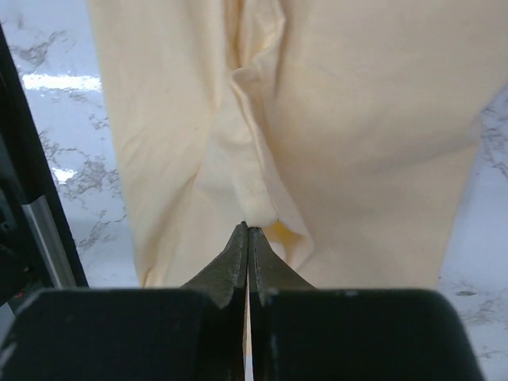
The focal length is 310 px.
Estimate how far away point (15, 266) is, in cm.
31.6
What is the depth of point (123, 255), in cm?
30.8
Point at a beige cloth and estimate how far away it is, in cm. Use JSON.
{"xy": [318, 117], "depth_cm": 19.0}
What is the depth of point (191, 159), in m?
0.227
